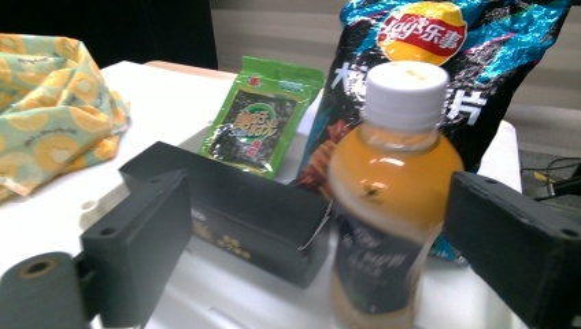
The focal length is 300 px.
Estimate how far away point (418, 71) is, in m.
0.118
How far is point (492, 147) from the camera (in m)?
0.352
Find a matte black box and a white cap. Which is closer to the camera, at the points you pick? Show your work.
Matte black box: pixel (259, 217), depth ≈ 20.9 cm
White cap: pixel (406, 84), depth ≈ 11.1 cm
Depths: 11.1 < 20.9
Closer to the camera: white cap
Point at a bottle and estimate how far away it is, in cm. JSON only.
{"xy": [396, 161], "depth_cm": 12.4}
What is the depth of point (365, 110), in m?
0.126
